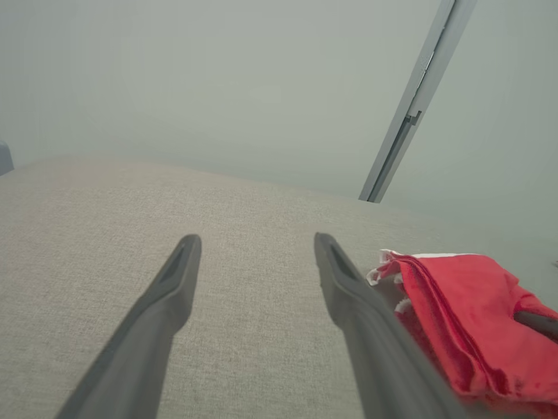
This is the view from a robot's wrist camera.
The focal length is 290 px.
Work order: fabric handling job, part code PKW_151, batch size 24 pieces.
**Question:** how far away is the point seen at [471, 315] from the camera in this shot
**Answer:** Somewhere near 21.9 cm.

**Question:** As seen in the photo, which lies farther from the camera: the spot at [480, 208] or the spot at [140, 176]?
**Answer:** The farther one is the spot at [480, 208].

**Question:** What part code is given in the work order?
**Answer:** The part code is PKW_151.

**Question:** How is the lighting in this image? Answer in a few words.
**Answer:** Soft, fairly even, slightly dim

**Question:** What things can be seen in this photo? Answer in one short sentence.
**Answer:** A pair of grey gripper fingers, a red cloth item with a white edge, a light fabric-like surface, a pale wall and a metal strip are in view.

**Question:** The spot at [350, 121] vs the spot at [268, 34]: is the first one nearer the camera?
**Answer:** No

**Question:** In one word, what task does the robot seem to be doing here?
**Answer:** Folding

